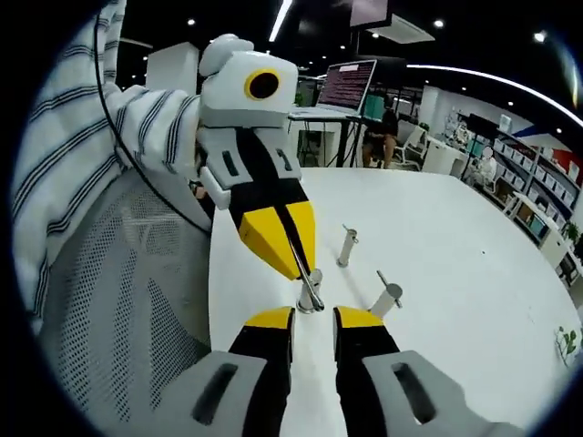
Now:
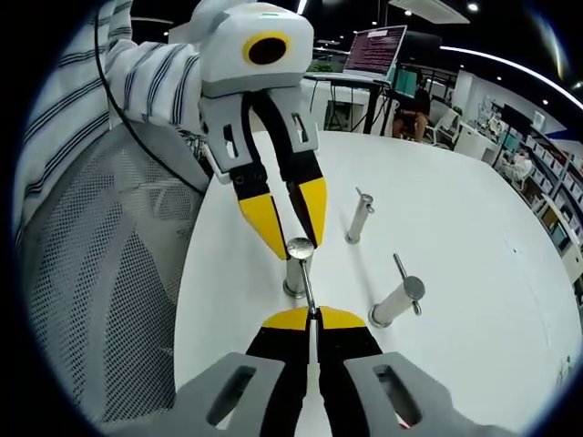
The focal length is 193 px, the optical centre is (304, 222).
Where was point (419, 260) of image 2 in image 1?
[397, 273]
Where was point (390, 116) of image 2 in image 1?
[359, 142]
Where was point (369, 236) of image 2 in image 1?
[355, 260]
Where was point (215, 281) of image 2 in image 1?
[240, 309]
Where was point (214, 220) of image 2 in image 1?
[226, 258]
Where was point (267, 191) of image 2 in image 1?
moved
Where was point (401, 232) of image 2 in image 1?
[380, 253]
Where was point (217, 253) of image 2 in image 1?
[236, 286]
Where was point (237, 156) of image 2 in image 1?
moved
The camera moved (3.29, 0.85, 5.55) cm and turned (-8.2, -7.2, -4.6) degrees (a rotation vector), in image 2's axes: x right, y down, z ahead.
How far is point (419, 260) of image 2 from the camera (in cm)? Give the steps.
Same point in image 1: (397, 273)
Lens distortion: too large to triangulate
Depth ~ 20.7 cm
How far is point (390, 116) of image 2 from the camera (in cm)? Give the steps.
Same point in image 1: (359, 142)
Lens distortion: too large to triangulate
Depth ~ 175.1 cm
